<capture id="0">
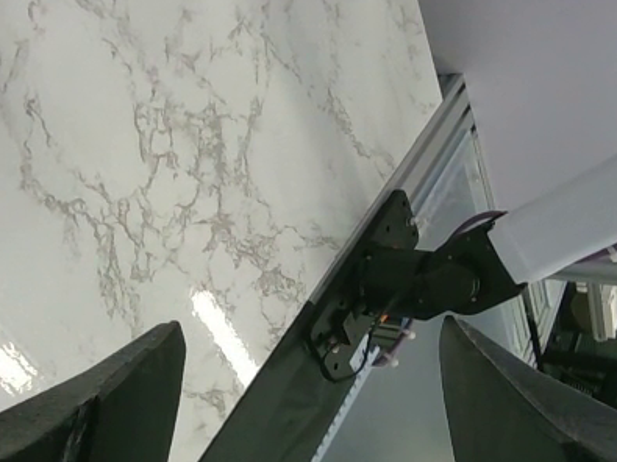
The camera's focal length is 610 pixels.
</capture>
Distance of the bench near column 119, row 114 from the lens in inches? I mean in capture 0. Approx. 14.0 inches
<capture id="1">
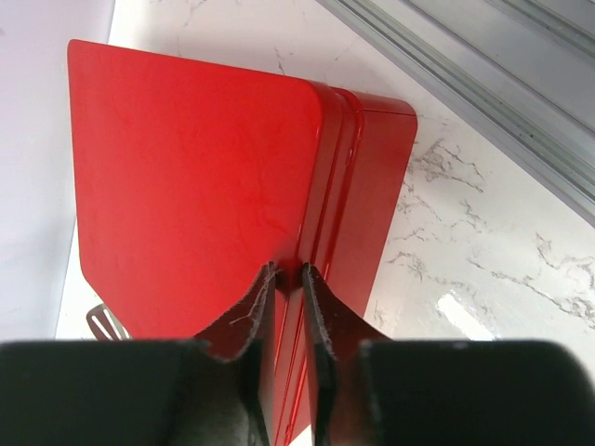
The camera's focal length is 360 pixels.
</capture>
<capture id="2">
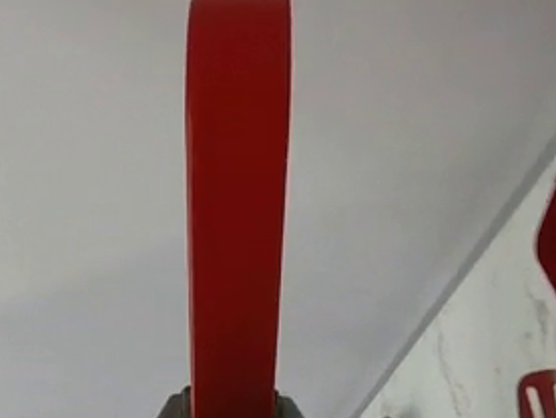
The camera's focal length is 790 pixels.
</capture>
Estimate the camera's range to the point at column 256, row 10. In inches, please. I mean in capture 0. Approx. 17.5 inches
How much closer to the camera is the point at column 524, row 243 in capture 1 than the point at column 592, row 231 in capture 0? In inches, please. 10.8 inches
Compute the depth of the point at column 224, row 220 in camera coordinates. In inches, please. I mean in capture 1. Approx. 6.4 inches
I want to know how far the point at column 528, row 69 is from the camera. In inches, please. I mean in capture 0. Approx. 27.7 inches
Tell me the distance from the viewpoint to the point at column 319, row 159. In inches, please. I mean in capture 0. Approx. 20.3 inches
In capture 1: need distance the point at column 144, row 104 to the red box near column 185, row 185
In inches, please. Approx. 2.1 inches
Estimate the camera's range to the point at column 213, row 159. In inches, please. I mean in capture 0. Approx. 16.4 inches
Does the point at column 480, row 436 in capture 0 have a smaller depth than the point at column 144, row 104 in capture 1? Yes
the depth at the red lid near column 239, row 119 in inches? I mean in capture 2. Approx. 3.5 inches
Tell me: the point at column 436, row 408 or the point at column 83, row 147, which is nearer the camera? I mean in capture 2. The point at column 83, row 147
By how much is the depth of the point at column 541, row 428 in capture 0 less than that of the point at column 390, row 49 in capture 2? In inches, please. 14.7 inches
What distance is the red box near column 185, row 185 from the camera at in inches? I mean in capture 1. Approx. 7.1 inches
